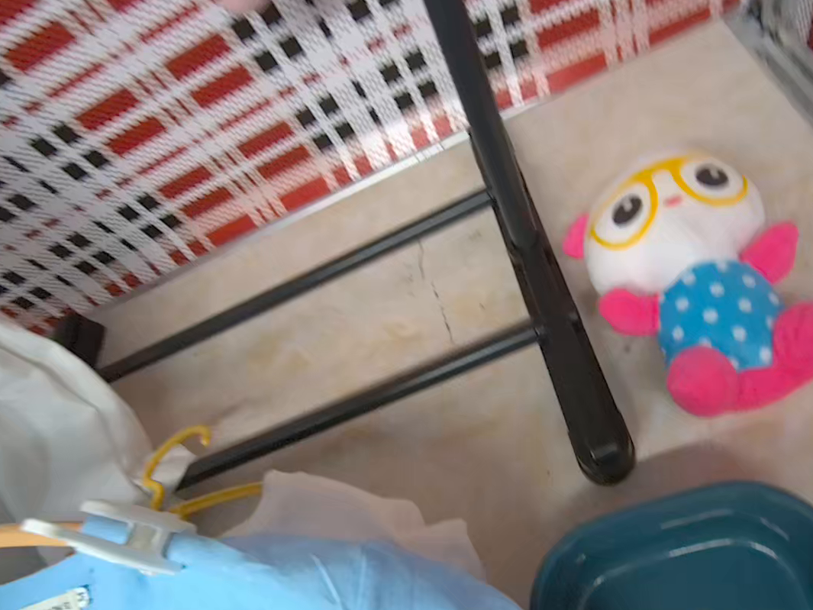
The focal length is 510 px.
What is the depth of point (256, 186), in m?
0.653
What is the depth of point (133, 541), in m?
0.225
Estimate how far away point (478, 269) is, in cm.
49.4
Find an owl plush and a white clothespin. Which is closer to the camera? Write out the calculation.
Owl plush: pixel (673, 243), depth ≈ 34.4 cm
White clothespin: pixel (154, 527), depth ≈ 23.1 cm
Comparison: 23.1 < 34.4
Answer: white clothespin
